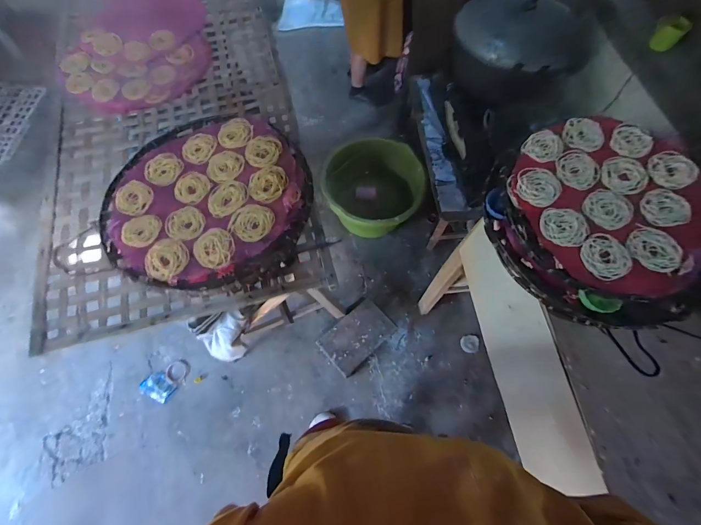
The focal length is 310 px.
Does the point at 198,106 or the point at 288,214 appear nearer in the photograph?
the point at 288,214

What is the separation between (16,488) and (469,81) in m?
2.55

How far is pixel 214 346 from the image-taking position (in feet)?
3.34

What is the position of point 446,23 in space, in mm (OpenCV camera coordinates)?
(411, -1017, 1335)

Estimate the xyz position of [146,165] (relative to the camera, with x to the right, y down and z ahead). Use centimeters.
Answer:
(-41.9, -19.9, 64.4)

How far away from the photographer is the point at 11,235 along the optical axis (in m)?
1.63

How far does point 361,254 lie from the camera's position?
1.63 metres

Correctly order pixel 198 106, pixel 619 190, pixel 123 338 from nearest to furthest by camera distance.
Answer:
pixel 619 190 < pixel 198 106 < pixel 123 338

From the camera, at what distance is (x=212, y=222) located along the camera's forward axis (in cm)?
57.4

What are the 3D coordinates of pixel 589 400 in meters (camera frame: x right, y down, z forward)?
(0.404, 0.233, 0.530)

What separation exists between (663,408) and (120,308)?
1007mm

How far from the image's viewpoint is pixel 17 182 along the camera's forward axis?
1613 mm

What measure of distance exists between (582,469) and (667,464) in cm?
12.5

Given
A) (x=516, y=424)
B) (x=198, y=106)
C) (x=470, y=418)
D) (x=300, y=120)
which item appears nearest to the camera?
(x=516, y=424)

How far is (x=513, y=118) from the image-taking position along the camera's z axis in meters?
1.11

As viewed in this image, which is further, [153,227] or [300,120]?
[300,120]

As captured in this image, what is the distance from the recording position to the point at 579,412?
0.53 m

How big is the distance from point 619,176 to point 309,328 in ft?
4.10

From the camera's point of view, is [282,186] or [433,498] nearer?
[433,498]

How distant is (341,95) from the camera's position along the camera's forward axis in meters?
2.25

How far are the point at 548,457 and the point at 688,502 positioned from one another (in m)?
0.19

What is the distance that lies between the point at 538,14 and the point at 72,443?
2538 mm

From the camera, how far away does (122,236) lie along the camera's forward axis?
1.882ft
